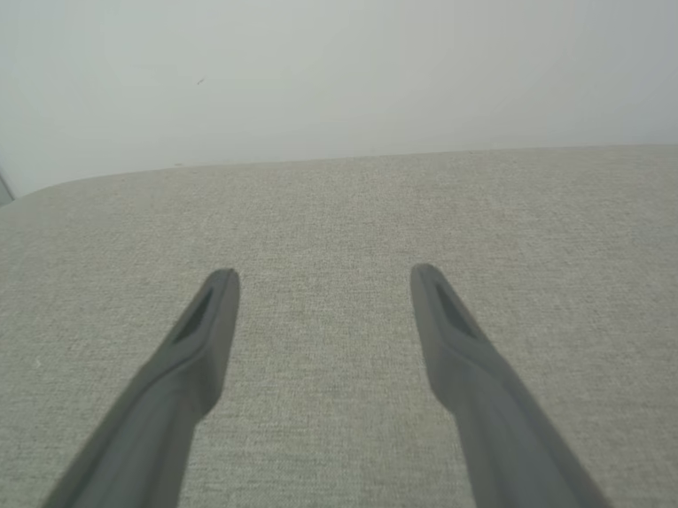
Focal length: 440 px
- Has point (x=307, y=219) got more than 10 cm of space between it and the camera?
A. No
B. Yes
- B
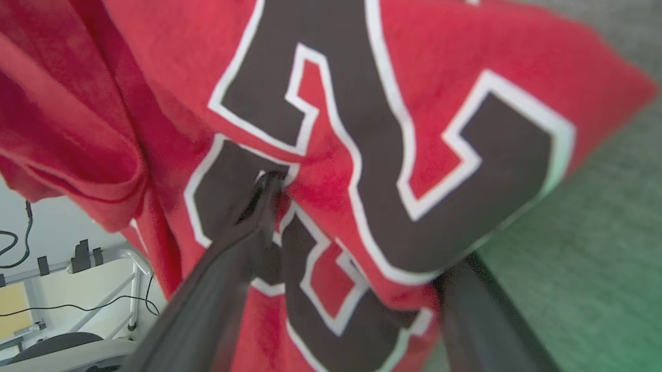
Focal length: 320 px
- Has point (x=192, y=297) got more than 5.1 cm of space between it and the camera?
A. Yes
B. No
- A
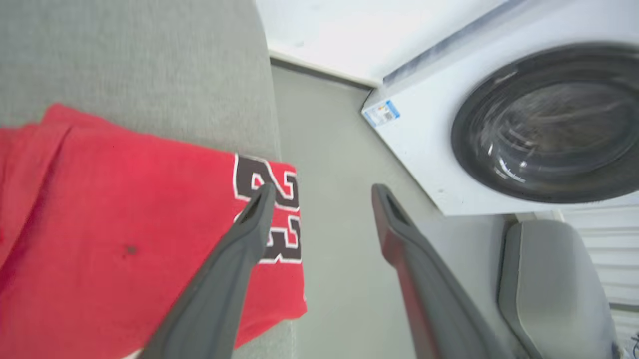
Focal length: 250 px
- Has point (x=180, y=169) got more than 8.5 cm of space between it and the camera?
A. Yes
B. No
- A
